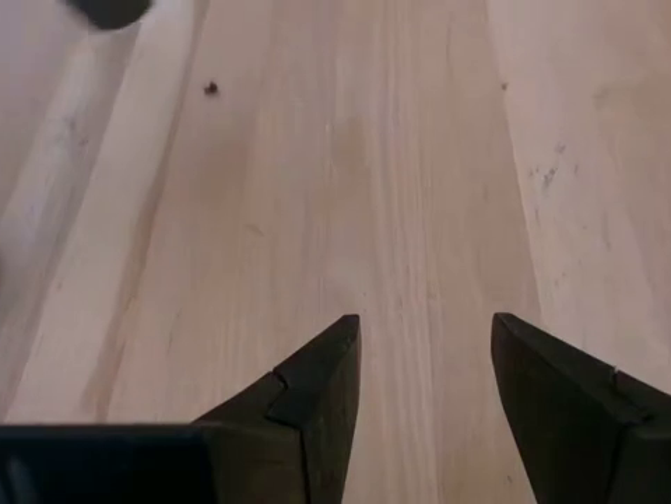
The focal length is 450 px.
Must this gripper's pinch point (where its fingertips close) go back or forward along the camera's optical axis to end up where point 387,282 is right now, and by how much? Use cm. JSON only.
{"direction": "forward", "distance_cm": 9.7}

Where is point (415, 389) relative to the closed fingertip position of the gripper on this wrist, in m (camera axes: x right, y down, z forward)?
(0.011, 0.036, 0.073)

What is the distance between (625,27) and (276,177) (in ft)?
0.710

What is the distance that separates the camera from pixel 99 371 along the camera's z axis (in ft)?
0.704

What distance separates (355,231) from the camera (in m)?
0.220

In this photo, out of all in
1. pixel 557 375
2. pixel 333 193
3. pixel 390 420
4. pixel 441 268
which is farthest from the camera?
pixel 333 193

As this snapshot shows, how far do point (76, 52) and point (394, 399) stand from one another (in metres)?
0.321

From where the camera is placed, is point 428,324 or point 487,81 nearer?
point 428,324

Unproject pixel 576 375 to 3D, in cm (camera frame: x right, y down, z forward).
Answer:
(3.9, 2.0, 6.9)

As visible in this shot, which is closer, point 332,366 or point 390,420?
point 332,366

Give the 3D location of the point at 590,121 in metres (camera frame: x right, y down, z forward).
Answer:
(0.131, -0.067, 0.220)

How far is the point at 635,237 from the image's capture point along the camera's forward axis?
0.617ft

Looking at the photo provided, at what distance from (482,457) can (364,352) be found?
0.062 metres

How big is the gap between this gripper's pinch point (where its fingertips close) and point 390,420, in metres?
0.084

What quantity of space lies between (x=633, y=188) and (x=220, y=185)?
207 mm

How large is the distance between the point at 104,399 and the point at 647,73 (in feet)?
1.025

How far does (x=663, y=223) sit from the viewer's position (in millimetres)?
188

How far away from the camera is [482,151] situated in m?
0.225

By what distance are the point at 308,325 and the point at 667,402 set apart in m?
0.156

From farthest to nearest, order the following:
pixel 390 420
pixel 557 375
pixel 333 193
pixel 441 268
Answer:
pixel 333 193
pixel 441 268
pixel 390 420
pixel 557 375

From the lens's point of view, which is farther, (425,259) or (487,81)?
(487,81)

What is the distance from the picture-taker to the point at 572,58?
24.1cm

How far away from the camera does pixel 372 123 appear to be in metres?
0.248

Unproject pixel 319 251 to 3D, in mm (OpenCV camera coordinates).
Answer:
(-7, 0, 219)

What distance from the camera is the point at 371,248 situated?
21.4 cm

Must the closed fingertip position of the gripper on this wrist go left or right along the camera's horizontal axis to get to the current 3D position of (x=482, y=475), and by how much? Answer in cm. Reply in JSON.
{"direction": "right", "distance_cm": 3.3}

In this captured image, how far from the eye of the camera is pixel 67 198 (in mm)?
268
